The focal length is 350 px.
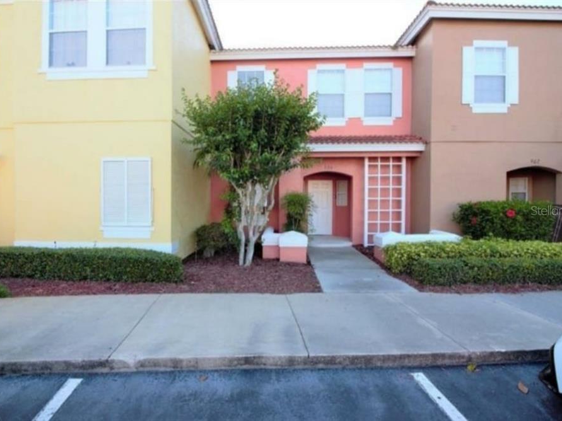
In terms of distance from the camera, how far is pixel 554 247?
7.69 meters

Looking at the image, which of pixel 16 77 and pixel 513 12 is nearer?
pixel 16 77

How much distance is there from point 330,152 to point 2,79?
902 cm

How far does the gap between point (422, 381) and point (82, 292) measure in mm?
5450

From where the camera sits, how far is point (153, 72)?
7.55 metres

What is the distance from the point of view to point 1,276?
6558 millimetres

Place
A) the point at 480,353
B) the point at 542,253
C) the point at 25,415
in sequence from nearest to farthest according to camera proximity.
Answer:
1. the point at 25,415
2. the point at 480,353
3. the point at 542,253

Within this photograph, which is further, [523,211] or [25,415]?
[523,211]

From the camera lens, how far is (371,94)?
12.1 m

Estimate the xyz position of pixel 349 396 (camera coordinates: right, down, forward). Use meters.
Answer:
(0.63, 1.74, 3.31)

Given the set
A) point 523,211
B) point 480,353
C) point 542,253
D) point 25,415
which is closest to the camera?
point 25,415

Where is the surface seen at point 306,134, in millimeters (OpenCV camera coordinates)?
(544, -1668, 7754)

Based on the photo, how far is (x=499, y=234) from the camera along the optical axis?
9.74m

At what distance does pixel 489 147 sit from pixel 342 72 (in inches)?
202

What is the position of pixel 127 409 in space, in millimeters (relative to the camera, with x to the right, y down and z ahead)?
(-1348, 1740, 3019)

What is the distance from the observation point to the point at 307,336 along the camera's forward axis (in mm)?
4306

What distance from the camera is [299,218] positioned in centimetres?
1045

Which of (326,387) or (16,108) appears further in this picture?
(16,108)

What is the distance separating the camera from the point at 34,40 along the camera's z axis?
7.53 m

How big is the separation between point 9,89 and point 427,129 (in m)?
11.4

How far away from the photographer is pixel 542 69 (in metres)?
10.7

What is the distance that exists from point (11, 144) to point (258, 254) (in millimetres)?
6906

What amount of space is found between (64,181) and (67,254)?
200 centimetres
